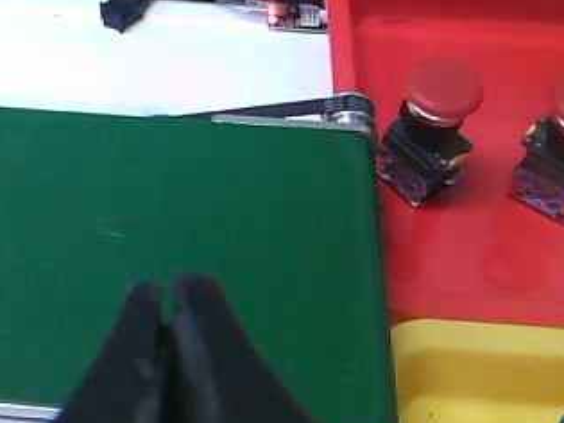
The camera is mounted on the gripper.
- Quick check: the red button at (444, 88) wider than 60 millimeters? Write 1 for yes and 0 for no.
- 0
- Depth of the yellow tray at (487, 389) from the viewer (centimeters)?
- About 39.6 centimeters.
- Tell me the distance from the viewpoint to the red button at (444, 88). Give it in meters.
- About 0.428 meters.
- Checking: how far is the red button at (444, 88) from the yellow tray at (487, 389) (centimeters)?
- About 13.9 centimeters.
